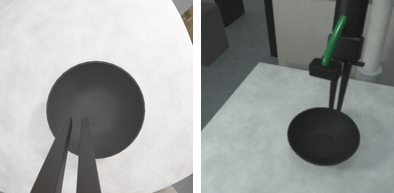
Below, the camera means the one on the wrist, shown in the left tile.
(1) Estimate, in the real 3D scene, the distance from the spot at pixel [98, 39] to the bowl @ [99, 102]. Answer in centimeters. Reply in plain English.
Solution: The segment joining the spot at pixel [98, 39] and the bowl @ [99, 102] has a length of 14.8 centimeters.
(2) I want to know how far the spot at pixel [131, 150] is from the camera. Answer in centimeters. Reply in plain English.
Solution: From the lens, the spot at pixel [131, 150] is about 25.9 centimeters away.
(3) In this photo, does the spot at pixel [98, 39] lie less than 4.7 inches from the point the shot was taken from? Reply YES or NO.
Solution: NO
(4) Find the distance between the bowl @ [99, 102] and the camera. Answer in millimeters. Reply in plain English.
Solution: The distance from the camera to the bowl @ [99, 102] is 252 millimeters.
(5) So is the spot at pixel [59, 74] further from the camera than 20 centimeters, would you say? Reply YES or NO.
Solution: YES
